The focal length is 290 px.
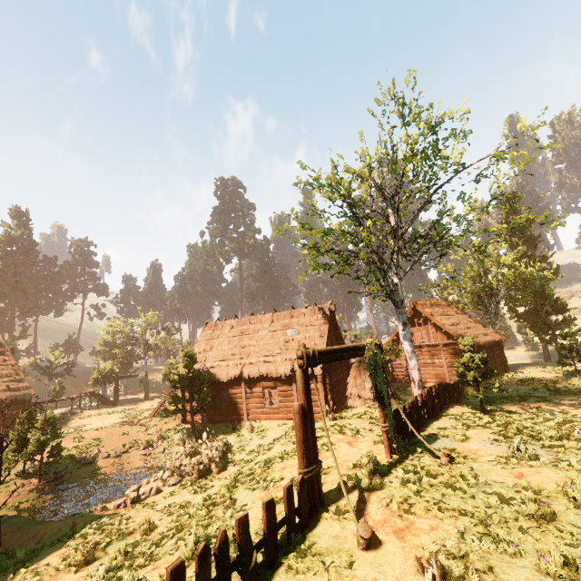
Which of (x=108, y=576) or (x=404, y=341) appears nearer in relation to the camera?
(x=108, y=576)

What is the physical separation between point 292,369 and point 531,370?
25054mm

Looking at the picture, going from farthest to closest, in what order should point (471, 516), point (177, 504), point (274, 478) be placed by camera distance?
point (177, 504) → point (274, 478) → point (471, 516)

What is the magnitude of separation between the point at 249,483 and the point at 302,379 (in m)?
5.12

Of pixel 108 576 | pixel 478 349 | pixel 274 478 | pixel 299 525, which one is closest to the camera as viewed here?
pixel 299 525

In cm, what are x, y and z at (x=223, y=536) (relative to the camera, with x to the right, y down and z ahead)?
(-109, 401, 474)

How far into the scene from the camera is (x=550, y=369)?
89.0ft

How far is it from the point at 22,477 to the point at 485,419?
954 inches

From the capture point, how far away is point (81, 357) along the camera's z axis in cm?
7644

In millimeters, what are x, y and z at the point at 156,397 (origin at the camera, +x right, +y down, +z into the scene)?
(-20051, 15973, 43500)

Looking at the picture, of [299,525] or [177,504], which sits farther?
[177,504]

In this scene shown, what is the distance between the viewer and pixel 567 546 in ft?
15.5

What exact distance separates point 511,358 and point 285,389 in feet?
152

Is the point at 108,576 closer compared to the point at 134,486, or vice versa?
the point at 108,576

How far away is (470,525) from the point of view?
18.0 feet

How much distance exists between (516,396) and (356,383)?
10679 millimetres

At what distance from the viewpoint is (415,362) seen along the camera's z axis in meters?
15.1

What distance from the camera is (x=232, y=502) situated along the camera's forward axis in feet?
29.0

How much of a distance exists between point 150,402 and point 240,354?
21.8 meters

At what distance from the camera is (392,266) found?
16.4m

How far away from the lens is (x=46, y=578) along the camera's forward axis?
796cm

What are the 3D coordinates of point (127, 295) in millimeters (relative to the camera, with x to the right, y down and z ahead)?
(-44279, 1357, 78938)

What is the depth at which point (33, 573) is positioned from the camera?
820cm
